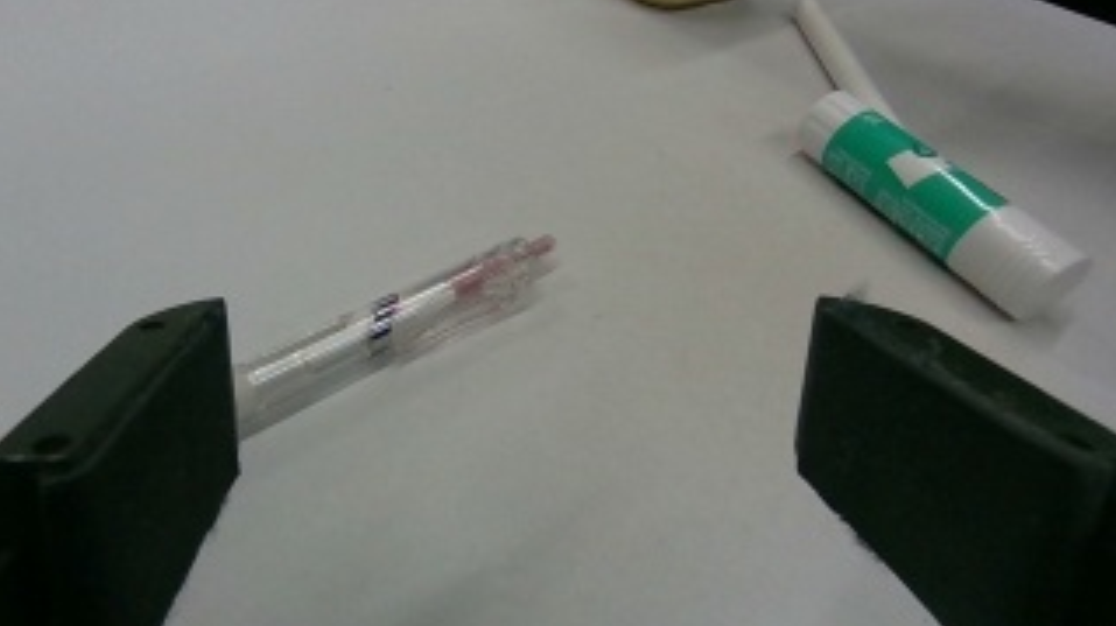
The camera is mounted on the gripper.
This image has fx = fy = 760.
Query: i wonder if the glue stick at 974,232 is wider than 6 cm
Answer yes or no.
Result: no
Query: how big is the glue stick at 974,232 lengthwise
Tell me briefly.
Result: Around 9.7 cm long.
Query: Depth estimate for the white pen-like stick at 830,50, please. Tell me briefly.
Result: Around 35.1 cm.
